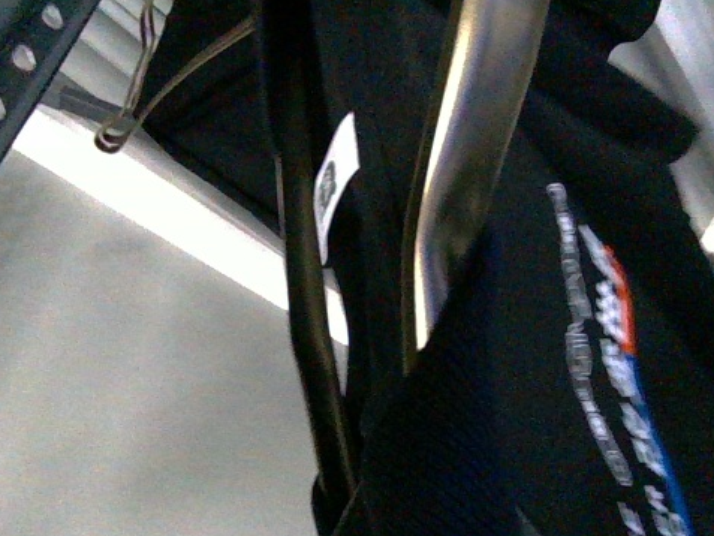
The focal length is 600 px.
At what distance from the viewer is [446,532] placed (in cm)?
6.6

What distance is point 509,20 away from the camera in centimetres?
7.9

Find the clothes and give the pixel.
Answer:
(605,428)

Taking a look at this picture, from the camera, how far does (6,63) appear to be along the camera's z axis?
427 millimetres

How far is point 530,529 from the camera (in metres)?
0.07

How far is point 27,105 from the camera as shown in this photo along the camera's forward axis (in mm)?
433
